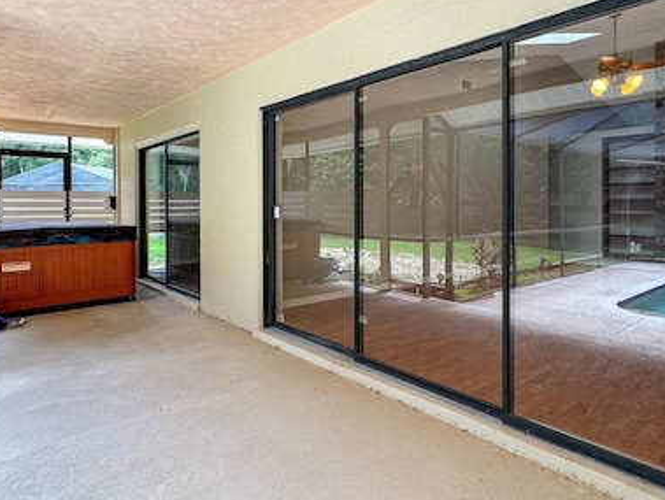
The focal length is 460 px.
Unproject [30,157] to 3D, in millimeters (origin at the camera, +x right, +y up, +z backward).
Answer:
(-5088, 1615, -7824)

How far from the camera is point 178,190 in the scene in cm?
641

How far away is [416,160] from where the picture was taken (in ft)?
16.2

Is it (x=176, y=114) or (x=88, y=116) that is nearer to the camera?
(x=176, y=114)

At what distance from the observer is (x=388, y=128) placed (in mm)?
4256

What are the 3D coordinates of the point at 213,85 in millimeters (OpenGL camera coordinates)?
(-1313, 1850, -5002)

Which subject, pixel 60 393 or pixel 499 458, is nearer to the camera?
pixel 499 458

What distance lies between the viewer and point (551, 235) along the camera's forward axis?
18.6 ft

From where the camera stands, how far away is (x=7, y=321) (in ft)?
16.1

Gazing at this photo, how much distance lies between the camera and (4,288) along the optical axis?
16.8 ft

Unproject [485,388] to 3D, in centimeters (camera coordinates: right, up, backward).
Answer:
(96, -84, -295)

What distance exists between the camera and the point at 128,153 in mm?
7632

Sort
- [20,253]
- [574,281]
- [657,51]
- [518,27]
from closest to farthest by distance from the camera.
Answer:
[518,27], [657,51], [20,253], [574,281]

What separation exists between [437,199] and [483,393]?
8.77ft

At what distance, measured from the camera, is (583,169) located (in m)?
6.38

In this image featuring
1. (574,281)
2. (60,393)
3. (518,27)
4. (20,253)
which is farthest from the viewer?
(574,281)

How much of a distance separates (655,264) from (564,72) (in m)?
3.79

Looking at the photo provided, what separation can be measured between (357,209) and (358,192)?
143 mm

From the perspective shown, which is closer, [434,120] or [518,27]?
[518,27]

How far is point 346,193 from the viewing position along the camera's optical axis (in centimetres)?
403

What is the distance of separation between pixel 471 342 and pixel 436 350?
1.31 feet

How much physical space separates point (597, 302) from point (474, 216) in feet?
6.85

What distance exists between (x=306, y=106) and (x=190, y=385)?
2.41 meters
